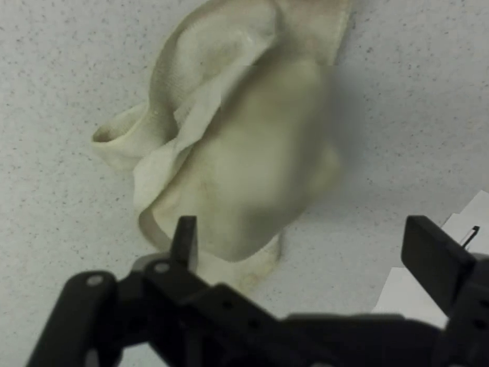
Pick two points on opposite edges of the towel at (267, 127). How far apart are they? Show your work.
Actual size ~ 13.3 cm
Opposite edges: (160, 52), (337, 176)
Size in pixels = sqrt((337 - 160)**2 + (176 - 52)**2) = 216 px
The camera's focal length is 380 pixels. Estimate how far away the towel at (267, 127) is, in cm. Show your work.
Distance = focal length * actual size / size in pixels = 380 * 13.3 / 216 = 23.4 cm
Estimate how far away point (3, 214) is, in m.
0.28
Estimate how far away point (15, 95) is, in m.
0.24
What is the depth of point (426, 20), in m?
0.25
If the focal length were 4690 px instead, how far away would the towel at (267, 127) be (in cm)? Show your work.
Distance = focal length * actual size / size in pixels = 4690 * 13.3 / 216 = 288.8 cm
